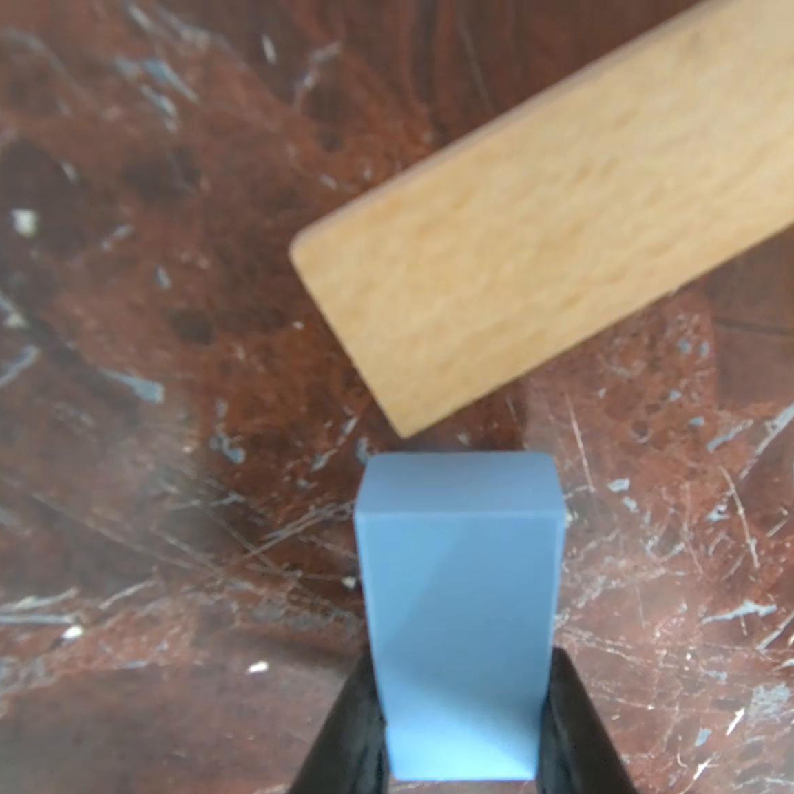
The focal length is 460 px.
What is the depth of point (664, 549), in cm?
10.2
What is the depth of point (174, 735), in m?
0.094
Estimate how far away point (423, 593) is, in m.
0.068
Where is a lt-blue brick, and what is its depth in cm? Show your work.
Location: (461, 518)
Endpoints: (368, 617), (554, 615)
Apparent size = √((554 − 368)² + (617 − 615)²) = 186 px
Physical size ≈ 2.8 cm
Depth = focal length × physical size ÷ apparent size = 460 × 2.8 ÷ 186 = 6.9 cm
